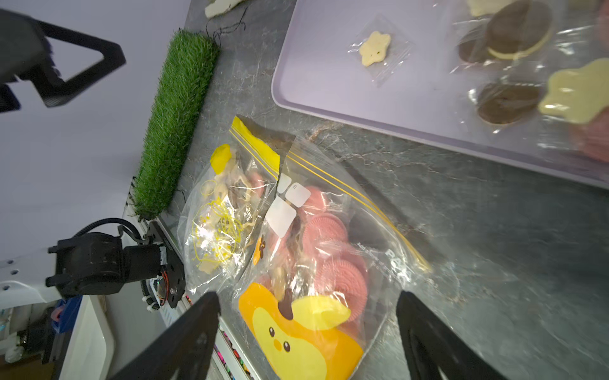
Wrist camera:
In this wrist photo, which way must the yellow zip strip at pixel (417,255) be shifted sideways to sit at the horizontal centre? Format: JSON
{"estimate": "left"}
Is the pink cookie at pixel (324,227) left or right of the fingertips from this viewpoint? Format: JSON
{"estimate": "right"}
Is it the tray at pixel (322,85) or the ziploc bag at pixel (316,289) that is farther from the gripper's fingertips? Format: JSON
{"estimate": "tray"}
